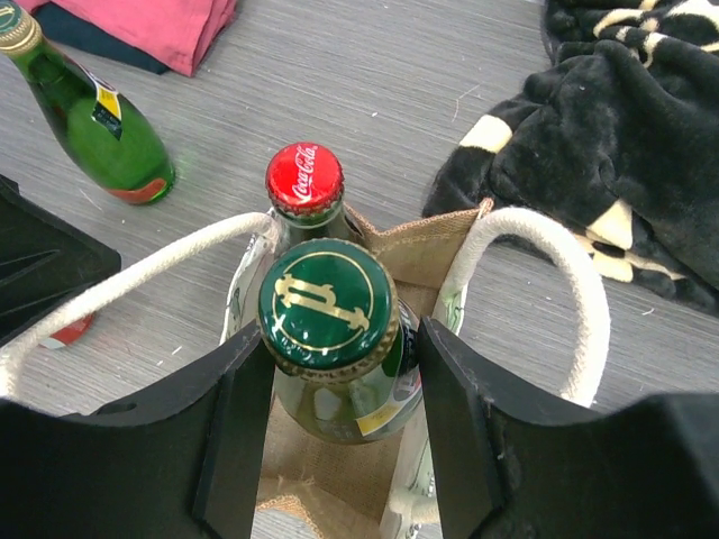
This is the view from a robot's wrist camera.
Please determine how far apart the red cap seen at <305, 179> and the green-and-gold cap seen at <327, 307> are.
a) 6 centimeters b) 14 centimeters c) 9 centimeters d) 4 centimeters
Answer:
a
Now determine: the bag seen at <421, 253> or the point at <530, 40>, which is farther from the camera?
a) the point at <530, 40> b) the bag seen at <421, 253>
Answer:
a
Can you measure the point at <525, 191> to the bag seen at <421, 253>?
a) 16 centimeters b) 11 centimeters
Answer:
a
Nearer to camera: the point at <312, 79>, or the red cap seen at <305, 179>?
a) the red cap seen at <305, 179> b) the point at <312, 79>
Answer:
a
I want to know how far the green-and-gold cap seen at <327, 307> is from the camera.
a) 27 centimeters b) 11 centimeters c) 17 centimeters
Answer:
b
